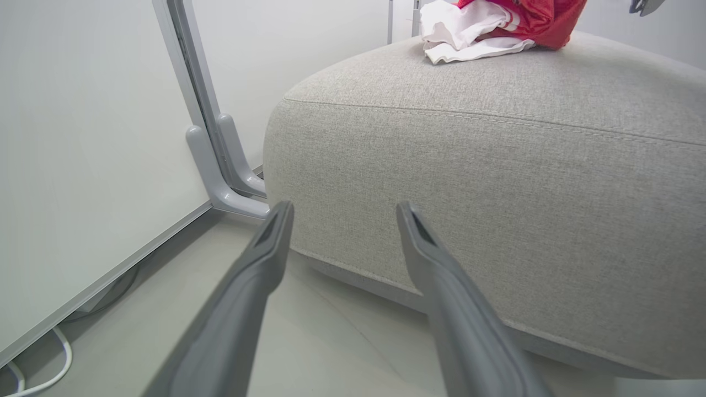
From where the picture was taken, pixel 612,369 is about 0.271 m away.
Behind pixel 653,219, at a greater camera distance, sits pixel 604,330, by 0.053 m.
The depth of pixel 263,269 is 0.078 m.
